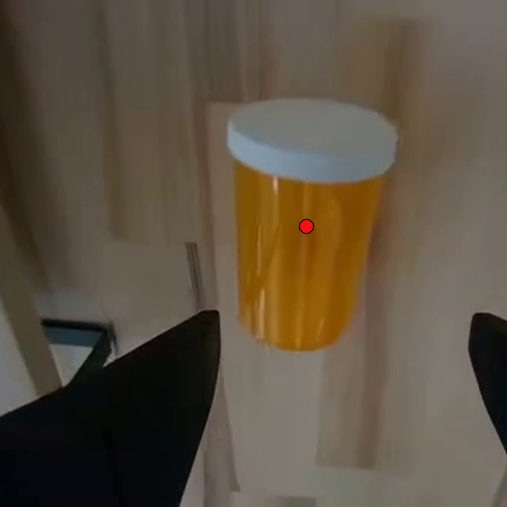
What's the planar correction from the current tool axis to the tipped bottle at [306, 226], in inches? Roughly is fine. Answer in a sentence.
Depth aside, aligning with the tipped bottle at [306, 226] needs a move of 0 inches left and 1 inch up.

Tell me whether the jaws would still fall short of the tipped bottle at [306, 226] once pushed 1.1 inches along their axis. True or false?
false

